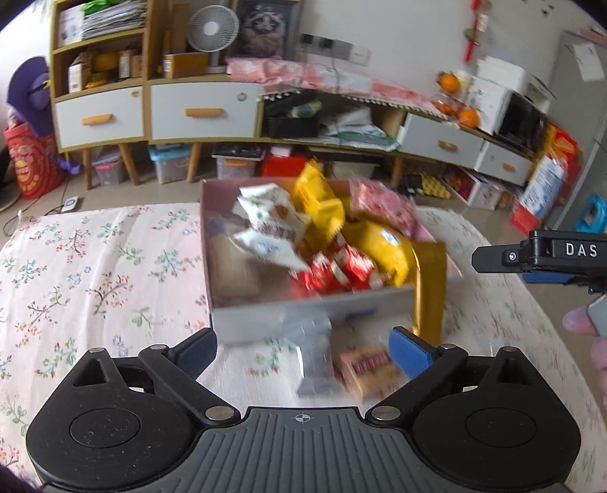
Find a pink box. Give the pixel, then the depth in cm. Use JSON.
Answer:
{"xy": [243, 322], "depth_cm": 19.8}

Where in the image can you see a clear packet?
[315, 353]

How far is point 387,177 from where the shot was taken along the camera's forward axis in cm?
124.7

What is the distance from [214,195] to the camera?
0.323 metres

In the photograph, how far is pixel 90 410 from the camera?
48mm

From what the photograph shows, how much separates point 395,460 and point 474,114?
4.843 feet

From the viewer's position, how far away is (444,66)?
3.354 ft

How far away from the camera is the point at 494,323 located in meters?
0.282

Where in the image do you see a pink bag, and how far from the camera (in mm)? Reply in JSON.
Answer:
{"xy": [379, 205], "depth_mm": 300}

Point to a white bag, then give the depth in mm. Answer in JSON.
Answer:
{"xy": [273, 224], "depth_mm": 232}

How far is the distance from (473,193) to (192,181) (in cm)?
133.9

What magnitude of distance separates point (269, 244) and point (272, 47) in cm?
105.9

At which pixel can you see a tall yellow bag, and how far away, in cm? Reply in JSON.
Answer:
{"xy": [319, 205], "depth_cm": 27.1}

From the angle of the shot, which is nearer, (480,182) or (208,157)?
(208,157)

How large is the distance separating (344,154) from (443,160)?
0.463 metres

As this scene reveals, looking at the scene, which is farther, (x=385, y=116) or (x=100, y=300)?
(x=385, y=116)

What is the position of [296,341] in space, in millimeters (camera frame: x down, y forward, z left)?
(59, 206, 6)

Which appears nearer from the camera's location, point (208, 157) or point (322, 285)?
point (322, 285)

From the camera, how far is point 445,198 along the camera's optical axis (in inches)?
50.74

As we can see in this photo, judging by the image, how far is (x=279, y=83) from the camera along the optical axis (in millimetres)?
783

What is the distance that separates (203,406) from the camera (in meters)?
0.061

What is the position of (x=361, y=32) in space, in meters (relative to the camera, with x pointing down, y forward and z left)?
(-0.987, 0.902, -0.247)

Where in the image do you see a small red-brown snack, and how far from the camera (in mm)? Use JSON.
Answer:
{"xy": [368, 368], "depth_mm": 197}
